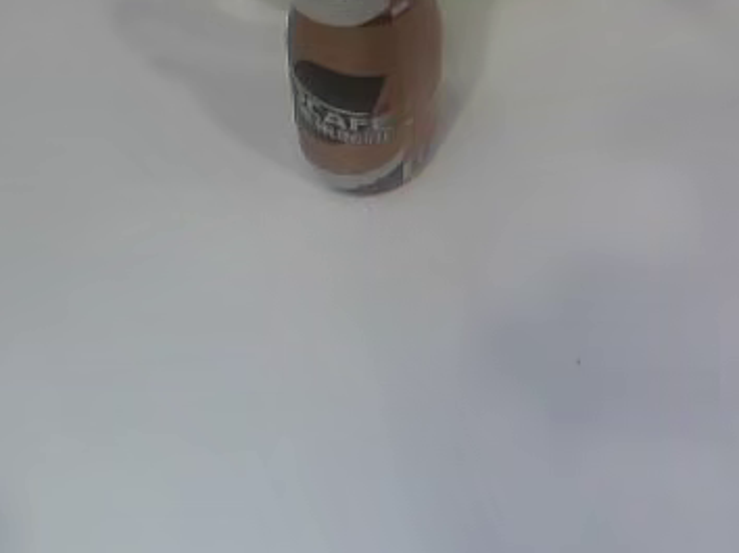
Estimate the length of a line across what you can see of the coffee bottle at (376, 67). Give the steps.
Real span: about 5.4 cm
Edges: (291, 67), (439, 67)
Span in pixels = 439 - 291 = 148 px
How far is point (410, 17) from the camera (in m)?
0.342
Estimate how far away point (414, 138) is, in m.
0.404
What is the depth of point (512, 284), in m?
0.428
